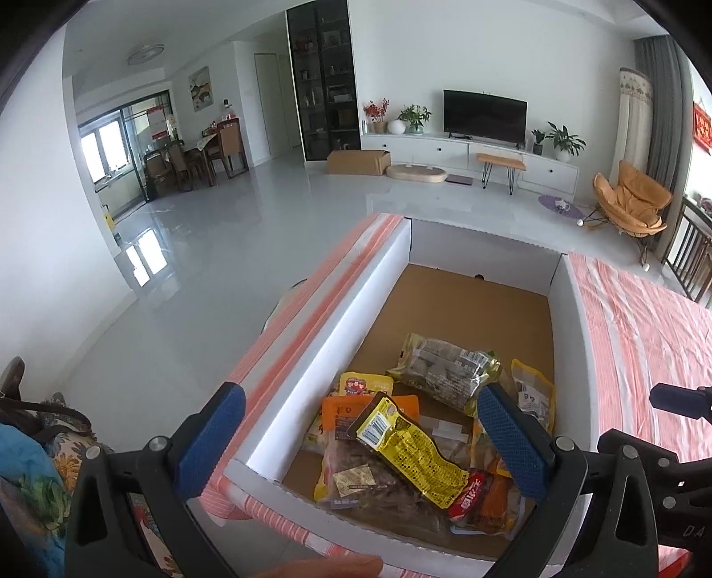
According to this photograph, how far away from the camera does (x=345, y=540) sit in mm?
138

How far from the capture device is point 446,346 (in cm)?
30.4

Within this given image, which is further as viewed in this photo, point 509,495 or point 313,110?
point 313,110

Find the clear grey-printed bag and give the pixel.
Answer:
[445, 369]

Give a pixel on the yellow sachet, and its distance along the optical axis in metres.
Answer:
(410, 449), 0.233 metres

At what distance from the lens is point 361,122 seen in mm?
2607

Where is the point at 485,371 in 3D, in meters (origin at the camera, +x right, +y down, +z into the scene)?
(0.142, 0.074, 0.279)

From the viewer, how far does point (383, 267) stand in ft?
1.218

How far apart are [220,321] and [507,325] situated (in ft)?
4.388

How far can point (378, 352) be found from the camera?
1.179 ft

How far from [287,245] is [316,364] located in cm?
163.4

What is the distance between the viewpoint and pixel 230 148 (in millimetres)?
3110

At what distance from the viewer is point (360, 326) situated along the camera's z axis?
34.7 cm

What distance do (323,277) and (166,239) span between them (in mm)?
2525

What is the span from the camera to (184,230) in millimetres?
2220

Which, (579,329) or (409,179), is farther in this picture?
(409,179)

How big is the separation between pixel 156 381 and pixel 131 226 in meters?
3.016

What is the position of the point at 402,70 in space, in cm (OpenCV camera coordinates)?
(46.7, -256.5, 215.3)

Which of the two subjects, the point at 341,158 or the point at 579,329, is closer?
the point at 579,329
